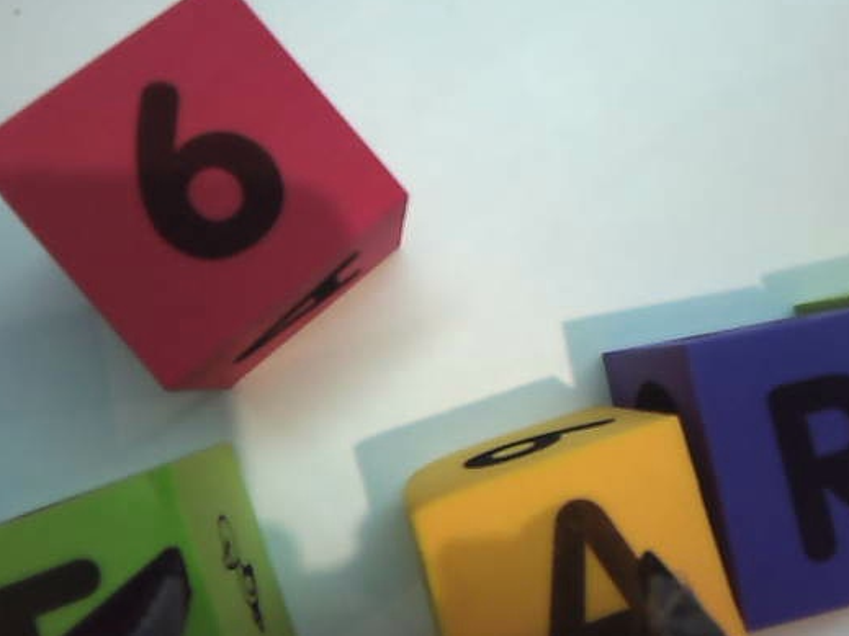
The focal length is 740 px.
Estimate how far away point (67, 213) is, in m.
0.119
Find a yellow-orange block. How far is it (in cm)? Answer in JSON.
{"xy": [485, 504], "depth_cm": 12.1}
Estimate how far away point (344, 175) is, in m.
0.125
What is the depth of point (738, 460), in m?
0.127
